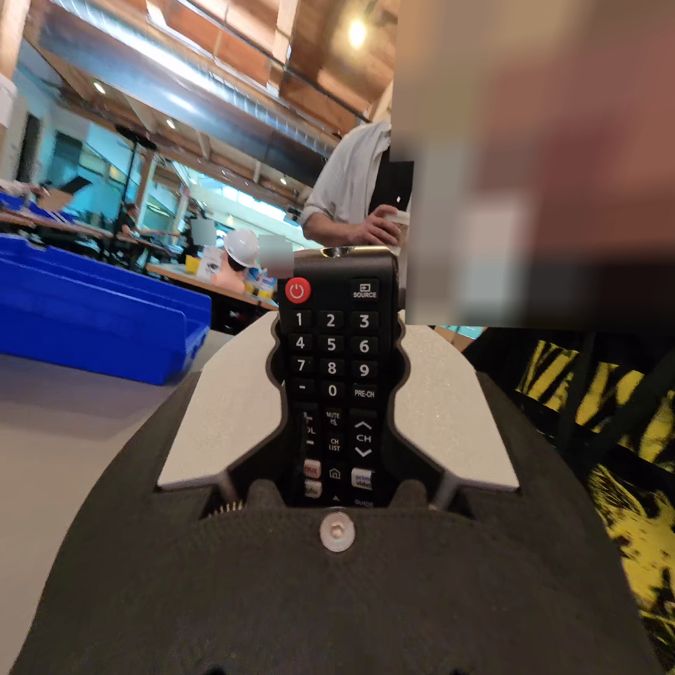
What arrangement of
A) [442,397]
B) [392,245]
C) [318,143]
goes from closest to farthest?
[442,397] → [392,245] → [318,143]

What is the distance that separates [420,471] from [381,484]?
5.0 centimetres

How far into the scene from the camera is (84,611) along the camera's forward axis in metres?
0.043

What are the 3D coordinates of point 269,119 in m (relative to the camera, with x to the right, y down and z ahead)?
(-0.794, -2.560, 3.323)

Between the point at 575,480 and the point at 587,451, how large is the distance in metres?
0.278

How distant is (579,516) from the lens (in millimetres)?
55

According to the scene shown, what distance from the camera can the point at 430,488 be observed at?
65 millimetres

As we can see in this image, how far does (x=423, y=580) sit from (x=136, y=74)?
505.6cm

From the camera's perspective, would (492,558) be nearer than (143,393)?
Yes

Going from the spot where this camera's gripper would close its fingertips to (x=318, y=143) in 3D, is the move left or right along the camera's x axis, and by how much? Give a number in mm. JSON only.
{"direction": "left", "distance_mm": 238}

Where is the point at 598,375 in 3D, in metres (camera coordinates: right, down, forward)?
(0.247, 0.036, 0.268)

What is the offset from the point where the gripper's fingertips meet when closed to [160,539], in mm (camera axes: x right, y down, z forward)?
(-33, 47, -92)

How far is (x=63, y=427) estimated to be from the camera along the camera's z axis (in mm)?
240

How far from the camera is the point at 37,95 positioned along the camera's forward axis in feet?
15.637

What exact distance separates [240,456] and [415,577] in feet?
0.136

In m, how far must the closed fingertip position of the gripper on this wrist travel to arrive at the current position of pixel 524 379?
0.299

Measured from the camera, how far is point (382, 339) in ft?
0.321

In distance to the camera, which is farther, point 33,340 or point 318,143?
point 318,143

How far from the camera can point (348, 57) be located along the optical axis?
307.8 centimetres

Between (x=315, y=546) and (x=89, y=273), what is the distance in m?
0.608

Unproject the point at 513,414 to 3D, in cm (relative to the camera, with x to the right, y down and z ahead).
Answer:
(4.7, 2.0, 7.5)

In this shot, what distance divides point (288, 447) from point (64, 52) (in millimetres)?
5260

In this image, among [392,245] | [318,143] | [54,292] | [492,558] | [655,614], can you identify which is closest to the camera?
[492,558]

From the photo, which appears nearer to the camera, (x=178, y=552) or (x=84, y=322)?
(x=178, y=552)

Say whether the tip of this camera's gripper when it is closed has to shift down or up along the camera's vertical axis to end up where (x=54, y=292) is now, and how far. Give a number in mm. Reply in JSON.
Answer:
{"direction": "up", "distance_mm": 37}

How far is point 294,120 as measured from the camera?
3.348 m

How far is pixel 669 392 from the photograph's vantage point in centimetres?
23.1
